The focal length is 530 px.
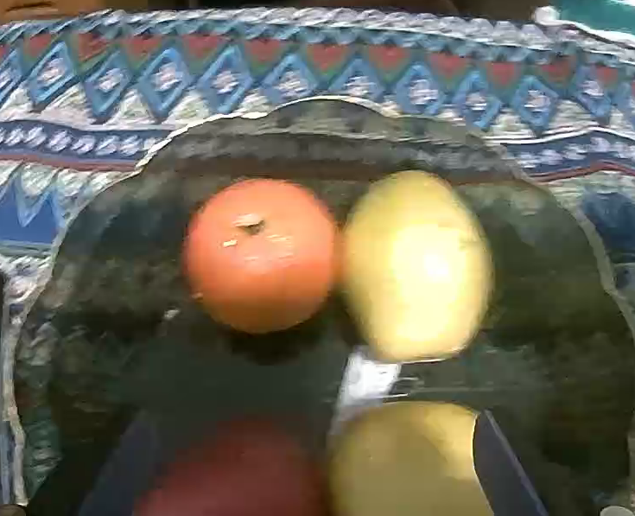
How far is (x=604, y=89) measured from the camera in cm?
27.6

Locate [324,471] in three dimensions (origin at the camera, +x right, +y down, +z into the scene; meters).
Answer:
(0.003, 0.075, 0.176)

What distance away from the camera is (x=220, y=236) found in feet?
0.658

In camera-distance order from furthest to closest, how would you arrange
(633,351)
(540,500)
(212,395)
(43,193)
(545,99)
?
(545,99) → (43,193) → (212,395) → (633,351) → (540,500)

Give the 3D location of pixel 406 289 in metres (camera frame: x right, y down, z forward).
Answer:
(0.032, 0.012, 0.190)

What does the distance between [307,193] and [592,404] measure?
0.146 meters

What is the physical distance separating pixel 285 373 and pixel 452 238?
9.3 cm

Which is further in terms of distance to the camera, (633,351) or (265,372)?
(265,372)

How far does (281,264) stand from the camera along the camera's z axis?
200 mm

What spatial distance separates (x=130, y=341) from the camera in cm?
23.0

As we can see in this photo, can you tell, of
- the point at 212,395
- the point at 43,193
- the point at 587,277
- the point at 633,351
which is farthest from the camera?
the point at 43,193

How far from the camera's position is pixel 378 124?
23.2 cm

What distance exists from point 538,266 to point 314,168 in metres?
0.108

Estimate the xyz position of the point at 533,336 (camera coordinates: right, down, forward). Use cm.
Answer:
(9.4, 3.4, 21.4)

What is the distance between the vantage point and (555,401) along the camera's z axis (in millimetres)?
200

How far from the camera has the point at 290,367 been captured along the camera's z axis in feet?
0.748

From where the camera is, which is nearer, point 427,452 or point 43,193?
point 427,452

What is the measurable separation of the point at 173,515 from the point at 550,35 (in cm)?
33.8

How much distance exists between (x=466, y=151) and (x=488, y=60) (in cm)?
11.0

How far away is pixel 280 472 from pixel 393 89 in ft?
0.697

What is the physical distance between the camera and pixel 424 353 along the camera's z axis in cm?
19.7

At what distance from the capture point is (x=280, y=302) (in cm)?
20.3
